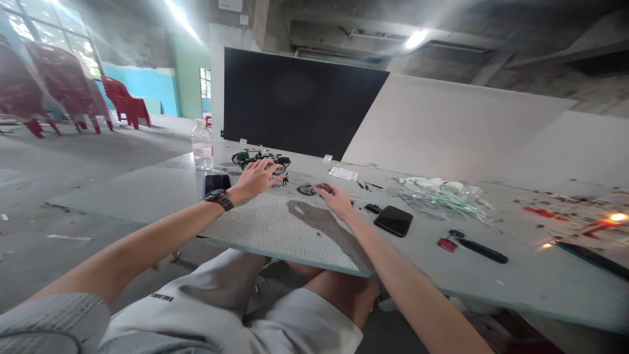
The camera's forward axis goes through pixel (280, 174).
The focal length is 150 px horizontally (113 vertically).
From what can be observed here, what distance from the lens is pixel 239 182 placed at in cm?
37.7

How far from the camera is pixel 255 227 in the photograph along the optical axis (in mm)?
347

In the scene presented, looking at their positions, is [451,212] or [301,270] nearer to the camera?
[301,270]

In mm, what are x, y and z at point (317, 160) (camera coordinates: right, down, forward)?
(223, -113, 930)

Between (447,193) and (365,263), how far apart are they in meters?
0.764

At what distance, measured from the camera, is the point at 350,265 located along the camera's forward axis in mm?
294

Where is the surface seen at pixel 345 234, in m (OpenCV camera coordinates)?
(0.156, 0.194, 0.369)

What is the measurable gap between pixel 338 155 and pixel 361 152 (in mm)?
138

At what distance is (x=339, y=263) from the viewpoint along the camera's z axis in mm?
295

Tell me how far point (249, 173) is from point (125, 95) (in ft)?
13.138

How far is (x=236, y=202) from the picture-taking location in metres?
0.354

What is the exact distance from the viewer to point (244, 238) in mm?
312

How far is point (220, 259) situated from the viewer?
0.439 meters

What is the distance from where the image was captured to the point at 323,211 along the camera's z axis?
0.440m

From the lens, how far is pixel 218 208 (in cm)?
32.2

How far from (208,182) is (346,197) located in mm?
527

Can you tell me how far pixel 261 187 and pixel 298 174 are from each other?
1.072ft

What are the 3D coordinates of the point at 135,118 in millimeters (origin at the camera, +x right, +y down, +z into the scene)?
(-3056, -1546, 3202)

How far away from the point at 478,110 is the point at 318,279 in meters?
1.417
